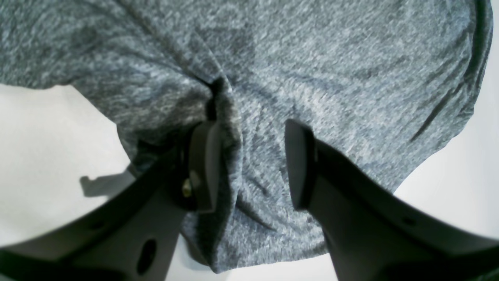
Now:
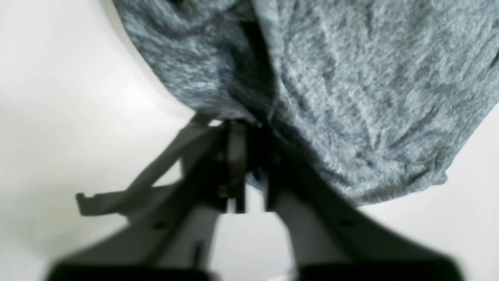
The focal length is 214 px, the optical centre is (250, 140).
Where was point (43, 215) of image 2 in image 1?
out of view
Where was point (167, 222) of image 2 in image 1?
on the gripper
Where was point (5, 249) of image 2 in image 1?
out of view
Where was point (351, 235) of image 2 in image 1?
on the gripper
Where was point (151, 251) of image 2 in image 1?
on the gripper
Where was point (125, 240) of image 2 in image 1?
on the gripper
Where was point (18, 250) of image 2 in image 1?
out of view
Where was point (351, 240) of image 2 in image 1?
on the gripper
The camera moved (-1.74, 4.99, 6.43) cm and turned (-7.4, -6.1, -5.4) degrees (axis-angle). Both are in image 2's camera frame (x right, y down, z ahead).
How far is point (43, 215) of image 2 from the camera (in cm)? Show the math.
In image 1: out of view, so can't triangulate
Depth ≈ 11.2 cm
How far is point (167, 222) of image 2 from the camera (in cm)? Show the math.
In image 1: it moves with the camera, so can't triangulate
Depth ≈ 5.7 cm
